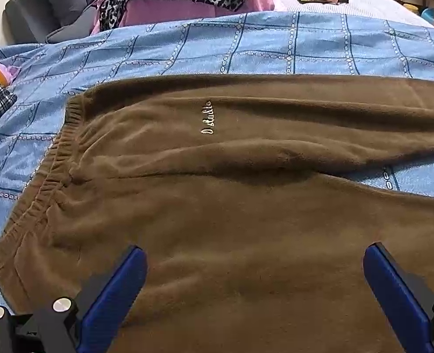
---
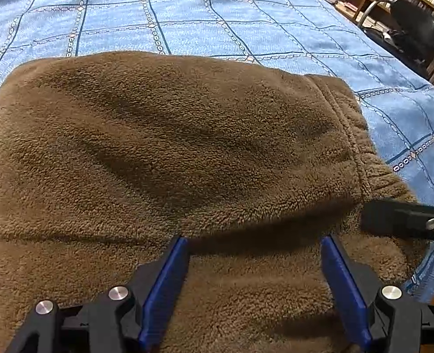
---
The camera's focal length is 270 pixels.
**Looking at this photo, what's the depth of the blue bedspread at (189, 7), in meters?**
0.454

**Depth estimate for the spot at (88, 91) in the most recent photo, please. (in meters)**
0.116

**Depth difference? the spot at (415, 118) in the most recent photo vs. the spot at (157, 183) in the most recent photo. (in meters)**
0.241

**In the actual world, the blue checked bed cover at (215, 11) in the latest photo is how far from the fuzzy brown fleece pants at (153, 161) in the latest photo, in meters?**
0.475

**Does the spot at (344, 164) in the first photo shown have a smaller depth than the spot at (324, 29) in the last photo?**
Yes.

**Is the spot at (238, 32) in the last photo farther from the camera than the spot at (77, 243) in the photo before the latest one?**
Yes.

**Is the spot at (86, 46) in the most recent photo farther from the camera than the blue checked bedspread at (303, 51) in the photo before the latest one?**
No.

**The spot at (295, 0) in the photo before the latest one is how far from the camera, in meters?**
1.338

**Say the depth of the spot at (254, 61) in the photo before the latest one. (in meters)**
0.504

